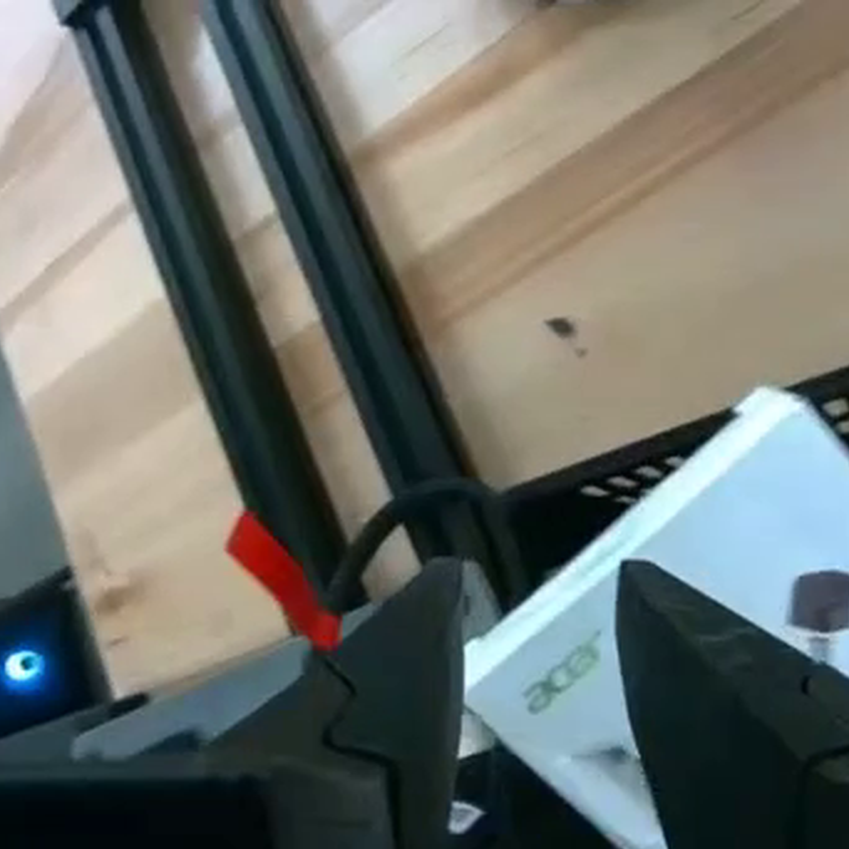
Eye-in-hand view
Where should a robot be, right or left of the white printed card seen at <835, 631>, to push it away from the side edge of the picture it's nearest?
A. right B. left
A.
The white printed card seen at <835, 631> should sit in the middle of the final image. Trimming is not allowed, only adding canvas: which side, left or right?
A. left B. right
B.
